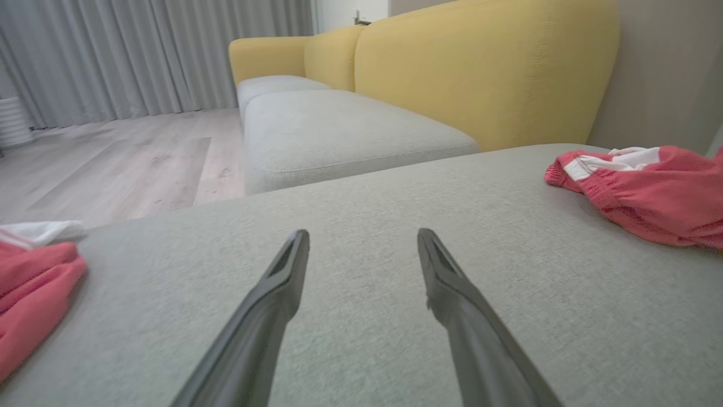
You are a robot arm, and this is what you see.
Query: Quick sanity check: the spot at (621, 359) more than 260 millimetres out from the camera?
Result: no
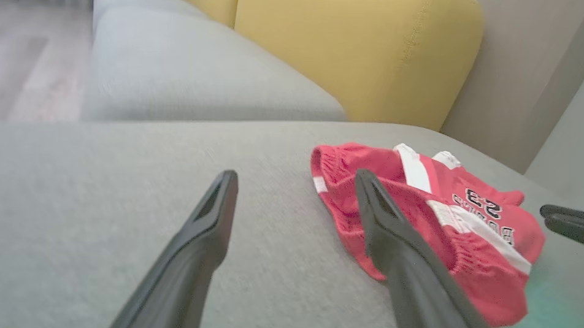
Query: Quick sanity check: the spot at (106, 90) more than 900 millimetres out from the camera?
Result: no
